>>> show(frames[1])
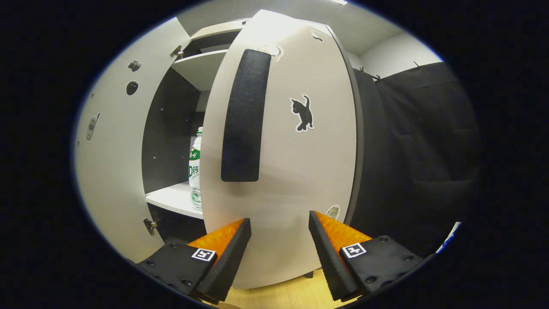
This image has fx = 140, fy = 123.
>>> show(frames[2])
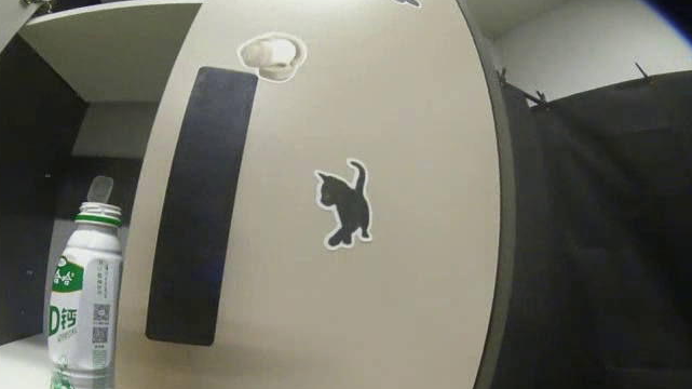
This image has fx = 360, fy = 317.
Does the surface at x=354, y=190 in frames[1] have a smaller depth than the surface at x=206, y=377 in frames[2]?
No.
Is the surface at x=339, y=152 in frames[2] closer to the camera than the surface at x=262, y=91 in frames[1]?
No.
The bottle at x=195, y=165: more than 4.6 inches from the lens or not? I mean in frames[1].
Yes.
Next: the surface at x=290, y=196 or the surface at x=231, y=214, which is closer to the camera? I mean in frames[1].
The surface at x=231, y=214.
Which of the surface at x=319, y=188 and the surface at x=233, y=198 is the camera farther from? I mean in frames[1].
The surface at x=319, y=188.
